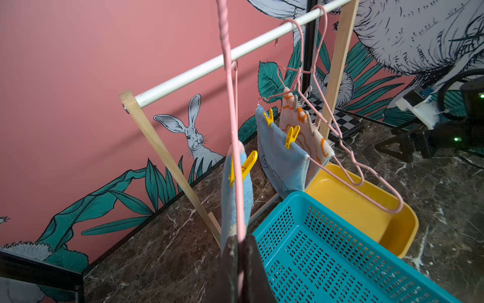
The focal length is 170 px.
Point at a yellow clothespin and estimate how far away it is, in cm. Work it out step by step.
Position in the image: (293, 131)
Endpoints: (286, 148), (295, 126)
Apparent span = √((295 − 286)² + (148 − 126)²) = 24 px
True span ≈ 5.3 cm
Distance = focal length × true span ÷ apparent span = 170 × 5.3 ÷ 24 = 37.5 cm
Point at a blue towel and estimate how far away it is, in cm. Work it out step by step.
Position in the image: (284, 163)
Endpoints: (255, 114), (303, 191)
Apparent span = √((303 − 255)² + (191 − 114)²) = 91 px
True span ≈ 24.4 cm
Distance = focal length × true span ÷ apparent span = 170 × 24.4 ÷ 91 = 45.6 cm
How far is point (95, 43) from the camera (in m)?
0.37
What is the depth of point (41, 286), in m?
0.45
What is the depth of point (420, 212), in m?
0.46
